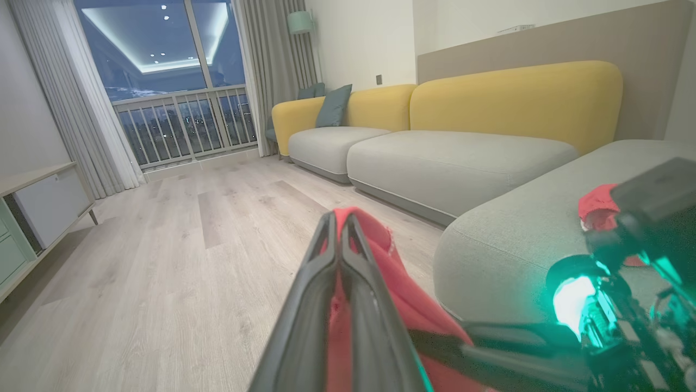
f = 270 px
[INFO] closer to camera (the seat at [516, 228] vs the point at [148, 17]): seat at [516, 228]
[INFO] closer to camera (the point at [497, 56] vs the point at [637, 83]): point at [637, 83]
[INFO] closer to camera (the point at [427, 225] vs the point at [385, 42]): point at [427, 225]
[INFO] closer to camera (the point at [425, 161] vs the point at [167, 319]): point at [167, 319]
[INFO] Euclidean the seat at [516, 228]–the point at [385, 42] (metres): 2.67
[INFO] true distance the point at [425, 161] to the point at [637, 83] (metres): 1.03
